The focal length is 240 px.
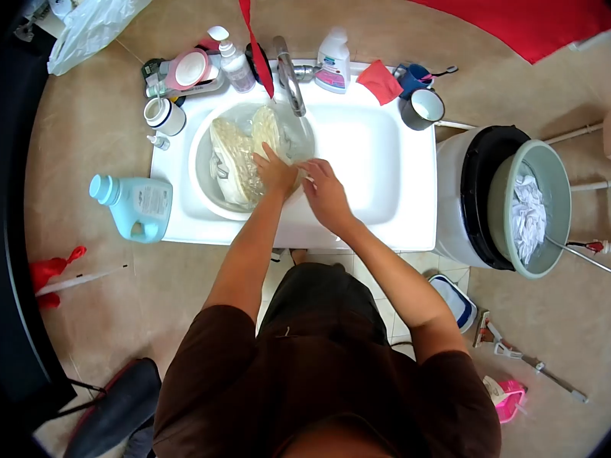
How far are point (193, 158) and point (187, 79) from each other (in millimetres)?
217

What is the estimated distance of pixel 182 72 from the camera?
42.8 centimetres

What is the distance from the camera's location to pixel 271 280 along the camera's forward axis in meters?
1.174

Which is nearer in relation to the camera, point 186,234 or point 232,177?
point 232,177

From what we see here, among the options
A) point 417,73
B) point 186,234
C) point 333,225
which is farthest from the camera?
point 186,234

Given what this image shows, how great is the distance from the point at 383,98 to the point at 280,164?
332 mm

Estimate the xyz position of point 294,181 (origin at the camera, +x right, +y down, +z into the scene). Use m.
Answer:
(-0.027, -0.111, 0.543)

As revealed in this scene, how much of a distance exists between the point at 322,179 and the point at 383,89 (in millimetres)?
356

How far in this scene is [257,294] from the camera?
36.8cm

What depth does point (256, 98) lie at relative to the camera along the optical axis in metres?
0.566

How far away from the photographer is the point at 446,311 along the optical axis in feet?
1.008

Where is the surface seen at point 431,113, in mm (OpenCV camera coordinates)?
(353, -324, 530)

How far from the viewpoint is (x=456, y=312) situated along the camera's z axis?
139.8 centimetres

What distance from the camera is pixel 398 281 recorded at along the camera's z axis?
1.156 ft

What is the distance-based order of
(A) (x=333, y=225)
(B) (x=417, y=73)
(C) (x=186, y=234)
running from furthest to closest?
1. (C) (x=186, y=234)
2. (B) (x=417, y=73)
3. (A) (x=333, y=225)

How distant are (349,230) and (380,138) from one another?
37.5 cm

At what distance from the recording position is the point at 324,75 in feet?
1.578

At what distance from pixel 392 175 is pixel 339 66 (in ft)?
1.043

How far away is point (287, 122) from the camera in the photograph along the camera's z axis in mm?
646

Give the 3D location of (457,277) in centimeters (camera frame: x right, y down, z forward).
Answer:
(107.1, 35.9, 139.1)

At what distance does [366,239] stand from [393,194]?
10.58 inches

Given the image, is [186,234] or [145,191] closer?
[145,191]

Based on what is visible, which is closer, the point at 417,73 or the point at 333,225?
the point at 333,225
